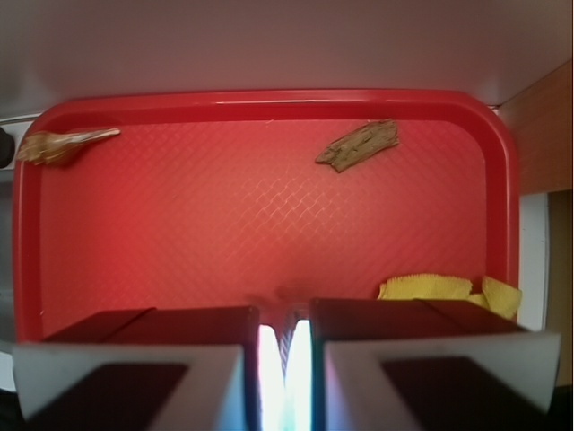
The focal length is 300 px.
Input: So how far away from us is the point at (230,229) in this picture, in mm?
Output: It's 237 millimeters away.
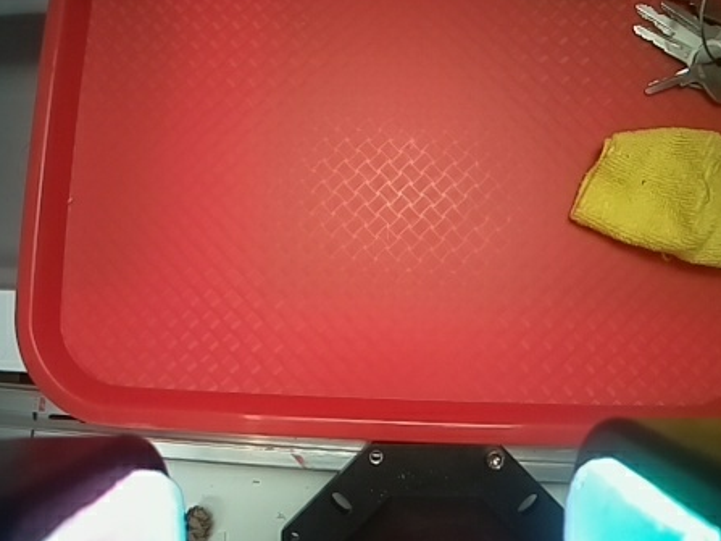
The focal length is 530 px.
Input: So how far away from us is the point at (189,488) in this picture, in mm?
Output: It's 280 millimeters away.
